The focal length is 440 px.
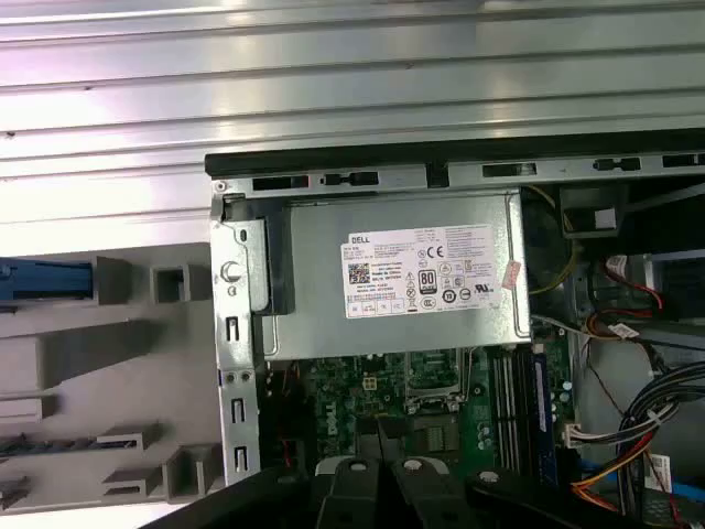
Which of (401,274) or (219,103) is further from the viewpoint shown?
(219,103)

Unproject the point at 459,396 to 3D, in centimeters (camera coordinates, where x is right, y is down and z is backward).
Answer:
(9.0, 10.3, -35.6)

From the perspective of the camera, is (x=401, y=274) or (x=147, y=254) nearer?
(x=401, y=274)

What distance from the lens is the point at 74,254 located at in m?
0.370

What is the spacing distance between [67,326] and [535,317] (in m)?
0.389

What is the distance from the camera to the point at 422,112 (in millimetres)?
388

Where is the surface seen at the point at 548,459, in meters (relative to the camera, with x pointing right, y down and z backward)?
(0.155, 0.148, -0.339)

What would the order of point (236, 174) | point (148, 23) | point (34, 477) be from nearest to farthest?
1. point (236, 174)
2. point (34, 477)
3. point (148, 23)

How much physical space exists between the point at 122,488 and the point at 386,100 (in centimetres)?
39.0

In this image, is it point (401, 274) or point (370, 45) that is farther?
point (370, 45)

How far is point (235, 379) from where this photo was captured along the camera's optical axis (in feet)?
0.668

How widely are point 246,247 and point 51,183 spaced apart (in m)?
0.279

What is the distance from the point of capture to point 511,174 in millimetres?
216

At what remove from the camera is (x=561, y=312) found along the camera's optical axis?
1.203 ft

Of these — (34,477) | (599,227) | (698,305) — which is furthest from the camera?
(34,477)

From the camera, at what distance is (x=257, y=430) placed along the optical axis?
203mm

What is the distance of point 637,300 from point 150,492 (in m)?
0.405

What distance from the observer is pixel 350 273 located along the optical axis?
8.67 inches

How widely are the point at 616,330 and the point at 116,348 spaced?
0.356 metres

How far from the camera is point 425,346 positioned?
0.721 ft

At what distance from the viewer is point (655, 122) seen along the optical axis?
39.2 cm

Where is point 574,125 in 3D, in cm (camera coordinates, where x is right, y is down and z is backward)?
(20.2, -13.0, -39.0)

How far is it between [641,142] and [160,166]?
1.158ft
